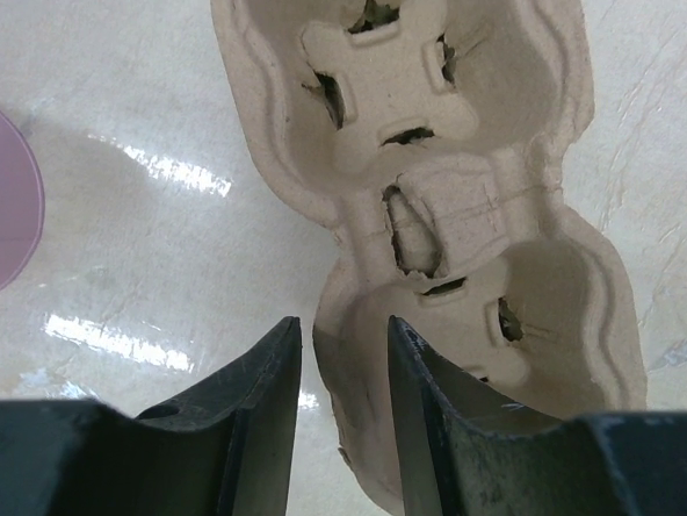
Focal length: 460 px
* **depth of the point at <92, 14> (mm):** 212
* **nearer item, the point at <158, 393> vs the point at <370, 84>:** point at <370, 84>
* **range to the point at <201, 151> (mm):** 218
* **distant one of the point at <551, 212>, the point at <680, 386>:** point at <680, 386>
